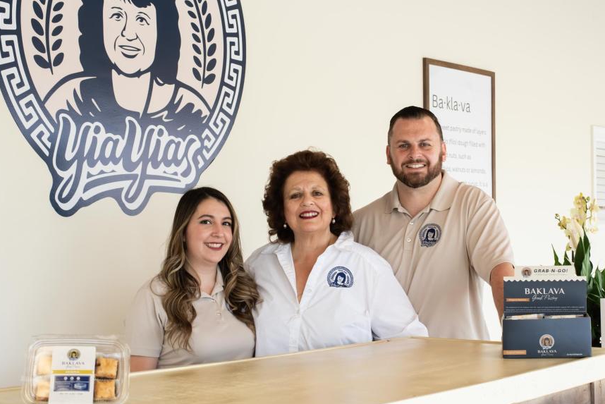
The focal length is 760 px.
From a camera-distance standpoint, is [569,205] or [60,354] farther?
[569,205]

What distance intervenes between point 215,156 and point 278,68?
2.00ft

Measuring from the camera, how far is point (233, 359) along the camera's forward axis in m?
2.55

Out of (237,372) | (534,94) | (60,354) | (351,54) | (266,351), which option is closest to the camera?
(60,354)

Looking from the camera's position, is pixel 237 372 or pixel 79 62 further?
pixel 79 62

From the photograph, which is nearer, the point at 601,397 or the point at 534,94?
the point at 601,397

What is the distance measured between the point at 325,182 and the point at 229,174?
2.80 feet

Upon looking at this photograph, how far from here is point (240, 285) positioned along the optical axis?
2.64 meters

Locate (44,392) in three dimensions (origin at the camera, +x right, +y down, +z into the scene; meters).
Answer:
(-0.45, 0.33, 1.34)

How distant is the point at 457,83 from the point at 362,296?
2572 millimetres

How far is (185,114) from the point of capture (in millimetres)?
3309

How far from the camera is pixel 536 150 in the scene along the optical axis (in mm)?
5539

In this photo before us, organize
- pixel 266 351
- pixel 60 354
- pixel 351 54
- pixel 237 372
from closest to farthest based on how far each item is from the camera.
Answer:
pixel 60 354, pixel 237 372, pixel 266 351, pixel 351 54

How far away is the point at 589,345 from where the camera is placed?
6.40ft

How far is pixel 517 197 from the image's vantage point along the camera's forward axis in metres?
5.33

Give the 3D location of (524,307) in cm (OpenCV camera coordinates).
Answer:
(59, 28, 202)

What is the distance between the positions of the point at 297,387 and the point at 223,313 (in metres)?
1.09

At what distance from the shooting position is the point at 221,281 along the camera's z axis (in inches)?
104

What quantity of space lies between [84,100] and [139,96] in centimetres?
25

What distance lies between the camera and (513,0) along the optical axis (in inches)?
211

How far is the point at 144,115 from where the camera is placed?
318 centimetres

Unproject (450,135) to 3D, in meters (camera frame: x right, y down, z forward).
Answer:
(0.92, -0.41, 4.73)

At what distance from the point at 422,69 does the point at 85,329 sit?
2.55 meters
